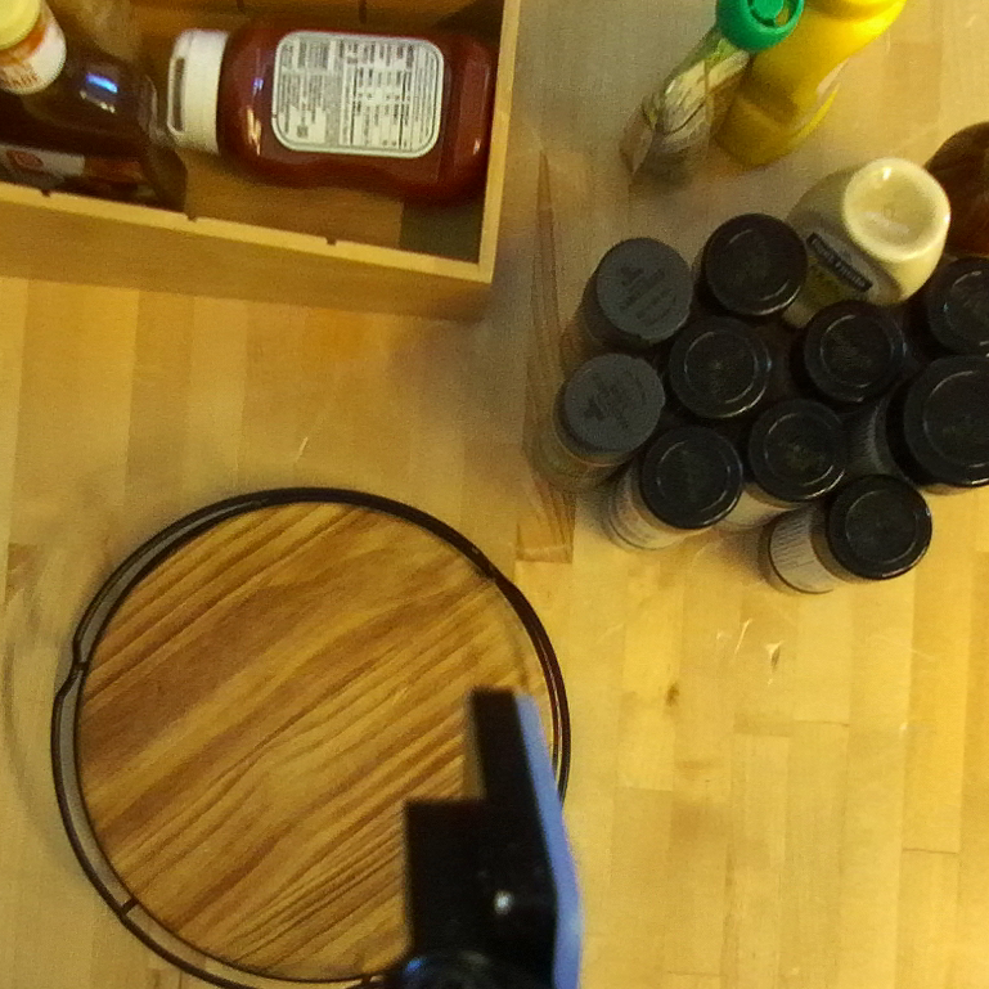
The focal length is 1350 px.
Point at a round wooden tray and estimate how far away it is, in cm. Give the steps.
Position in the image: (291, 637)
Edge pixels: (115, 909), (471, 545)
Apparent size = √((471 − 115)² + (909 − 545)²) = 509 px
True size ≈ 24.5 cm
Depth = focal length × true size ÷ apparent size = 1350 × 24.5 ÷ 509 = 65.0 cm
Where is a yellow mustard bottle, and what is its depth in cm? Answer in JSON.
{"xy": [831, 35], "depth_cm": 55.8}
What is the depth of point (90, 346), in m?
0.679
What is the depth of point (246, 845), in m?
0.646
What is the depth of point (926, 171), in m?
0.581
